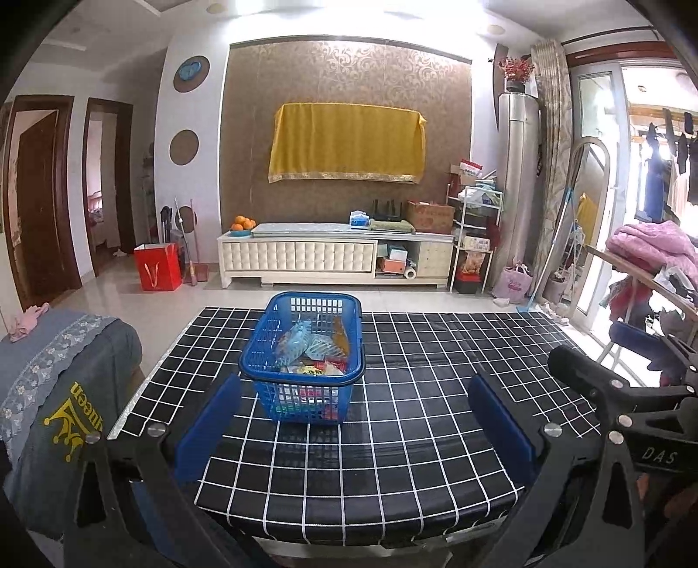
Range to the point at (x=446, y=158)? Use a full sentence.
Looking through the camera, the point at (x=446, y=158) is about 1.86m away.
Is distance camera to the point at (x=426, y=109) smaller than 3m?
yes
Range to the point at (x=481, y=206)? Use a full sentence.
Relative to the camera, the point at (x=481, y=206) sits at a depth of 1.70m.
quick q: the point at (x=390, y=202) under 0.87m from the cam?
no
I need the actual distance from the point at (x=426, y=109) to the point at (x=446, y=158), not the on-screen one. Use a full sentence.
The direct distance between the point at (x=426, y=109) and the point at (x=446, y=158) works out to 0.44m.
